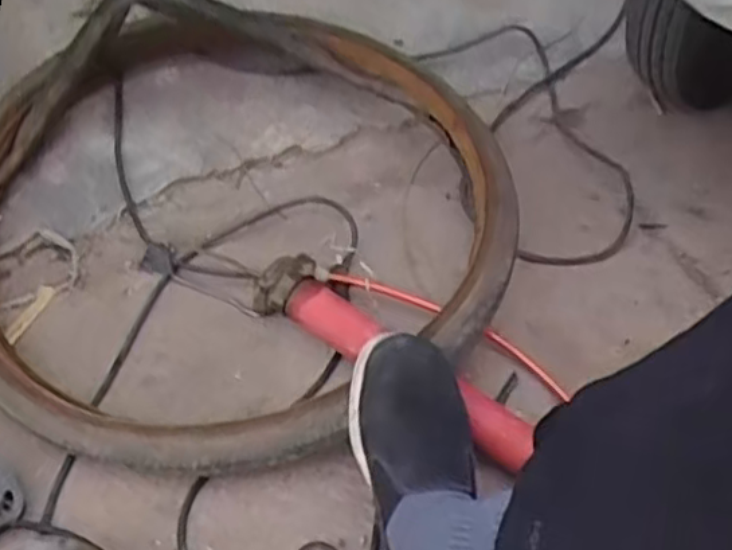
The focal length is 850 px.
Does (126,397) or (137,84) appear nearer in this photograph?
(126,397)

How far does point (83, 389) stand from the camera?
2.559ft

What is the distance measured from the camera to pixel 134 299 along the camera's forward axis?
0.87 m

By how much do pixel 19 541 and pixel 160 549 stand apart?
0.11 m

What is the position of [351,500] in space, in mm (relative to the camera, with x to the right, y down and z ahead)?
(-13, 194, 722)

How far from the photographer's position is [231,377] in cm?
81.4

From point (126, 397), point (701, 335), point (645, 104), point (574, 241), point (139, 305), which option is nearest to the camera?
point (701, 335)

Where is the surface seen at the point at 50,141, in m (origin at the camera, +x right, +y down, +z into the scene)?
(-0.354, -0.149, 0.949)

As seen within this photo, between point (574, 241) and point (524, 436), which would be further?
point (574, 241)

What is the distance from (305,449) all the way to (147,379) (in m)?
0.19

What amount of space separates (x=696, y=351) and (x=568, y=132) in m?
0.67

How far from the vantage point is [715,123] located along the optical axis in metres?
1.11

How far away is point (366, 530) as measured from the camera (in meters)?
0.70

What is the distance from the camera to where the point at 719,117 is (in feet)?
3.63

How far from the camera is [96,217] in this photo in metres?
0.93

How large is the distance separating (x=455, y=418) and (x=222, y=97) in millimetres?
535

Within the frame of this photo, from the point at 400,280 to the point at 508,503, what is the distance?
1.399 feet

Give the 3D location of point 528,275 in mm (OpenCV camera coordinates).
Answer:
(173, 0, 904)

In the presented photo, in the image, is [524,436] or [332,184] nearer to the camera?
[524,436]

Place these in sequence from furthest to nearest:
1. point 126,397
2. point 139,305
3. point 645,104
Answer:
point 645,104 > point 139,305 > point 126,397

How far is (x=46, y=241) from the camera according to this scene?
90.7 cm

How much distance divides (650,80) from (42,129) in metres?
0.69

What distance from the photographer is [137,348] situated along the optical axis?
839 mm
